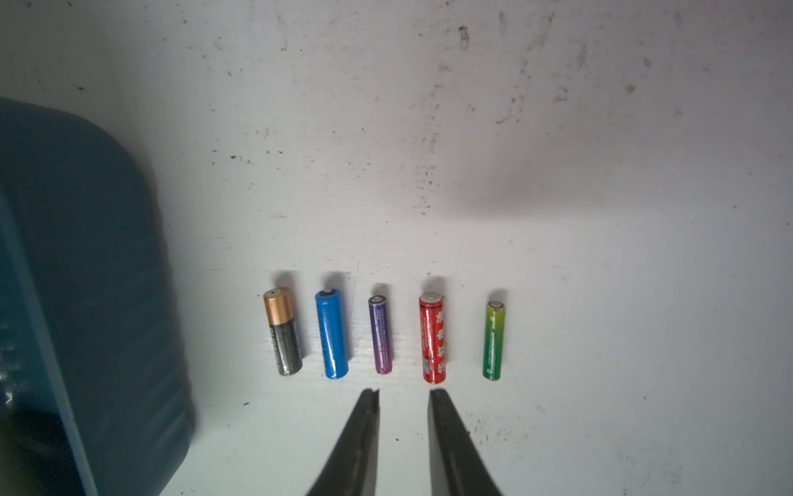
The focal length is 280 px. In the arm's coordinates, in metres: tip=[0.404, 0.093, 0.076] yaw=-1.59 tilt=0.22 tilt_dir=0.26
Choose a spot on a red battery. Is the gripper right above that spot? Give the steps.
Red battery: at (430, 302)
Going straight down, the gripper lands at: (405, 310)
Error right in the image ≈ 0.014 m
Error up in the image ≈ 0.010 m
Image right, in the arm's axes = (cos(yaw), sin(yaw)) = (cos(-1.59), sin(-1.59)) = (-0.019, -1.000)
Image up, in the arm's axes = (-sin(yaw), cos(yaw)) = (1.000, -0.019)
Move = error right × image right + error up × image up = 0.014 × (-0.019, -1.000) + 0.010 × (1.000, -0.019) = (0.010, -0.014) m
Target = tip + move = (0.404, 0.093) + (0.010, -0.014) = (0.414, 0.079) m
Distance to move = √(0.010² + (-0.014)²) = 0.017 m
Lined up (within 0.02 m)? 0.017 < 0.02, so yes
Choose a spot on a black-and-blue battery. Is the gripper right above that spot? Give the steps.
Black-and-blue battery: at (328, 296)
Going straight down, the gripper lands at: (405, 310)
Error right in the image ≈ -0.041 m
Error up in the image ≈ 0.010 m
Image right, in the arm's axes = (cos(yaw), sin(yaw)) = (cos(-1.59), sin(-1.59)) = (-0.019, -1.000)
Image up, in the arm's axes = (-sin(yaw), cos(yaw)) = (1.000, -0.019)
Move = error right × image right + error up × image up = -0.041 × (-0.019, -1.000) + 0.010 × (1.000, -0.019) = (0.011, 0.041) m
Target = tip + move = (0.404, 0.093) + (0.011, 0.041) = (0.415, 0.134) m
Distance to move = √(0.011² + 0.041²) = 0.042 m
Lined up (within 0.02 m)? 0.042 ≥ 0.02, so no
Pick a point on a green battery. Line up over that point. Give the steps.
Green battery: at (494, 324)
Going straight down, the gripper lands at: (405, 310)
Error right in the image ≈ 0.049 m
Error up in the image ≈ -0.003 m
Image right, in the arm's axes = (cos(yaw), sin(yaw)) = (cos(-1.59), sin(-1.59)) = (-0.019, -1.000)
Image up, in the arm's axes = (-sin(yaw), cos(yaw)) = (1.000, -0.019)
Move = error right × image right + error up × image up = 0.049 × (-0.019, -1.000) + (-0.003) × (1.000, -0.019) = (-0.004, -0.049) m
Target = tip + move = (0.404, 0.093) + (-0.004, -0.049) = (0.400, 0.044) m
Distance to move = √((-0.004)² + (-0.049)²) = 0.049 m
Lined up before the move (within 0.02 m)? 0.049 ≥ 0.02, so no
